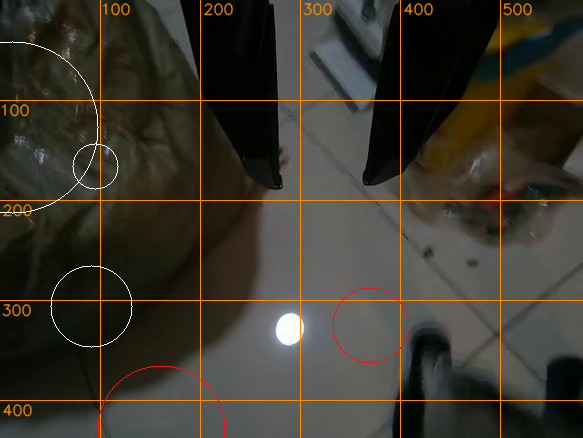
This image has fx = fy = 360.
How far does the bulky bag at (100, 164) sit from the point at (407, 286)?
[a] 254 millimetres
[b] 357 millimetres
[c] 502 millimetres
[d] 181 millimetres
[c] 502 millimetres
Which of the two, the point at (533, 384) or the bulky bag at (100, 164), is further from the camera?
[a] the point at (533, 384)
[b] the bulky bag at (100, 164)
[a] the point at (533, 384)
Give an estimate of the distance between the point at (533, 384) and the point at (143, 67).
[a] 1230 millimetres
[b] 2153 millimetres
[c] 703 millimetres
[c] 703 millimetres
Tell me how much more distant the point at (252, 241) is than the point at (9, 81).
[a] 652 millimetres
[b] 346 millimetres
[b] 346 millimetres
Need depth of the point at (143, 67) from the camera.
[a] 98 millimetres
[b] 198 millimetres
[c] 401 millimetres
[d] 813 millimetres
[c] 401 millimetres
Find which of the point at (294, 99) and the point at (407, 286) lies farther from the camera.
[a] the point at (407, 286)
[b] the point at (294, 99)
[b] the point at (294, 99)
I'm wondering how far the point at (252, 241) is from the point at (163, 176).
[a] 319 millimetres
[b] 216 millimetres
[a] 319 millimetres
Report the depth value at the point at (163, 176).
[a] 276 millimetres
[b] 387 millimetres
[b] 387 millimetres
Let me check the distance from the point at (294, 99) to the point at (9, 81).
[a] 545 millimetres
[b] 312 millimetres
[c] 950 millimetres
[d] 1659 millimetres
[a] 545 millimetres
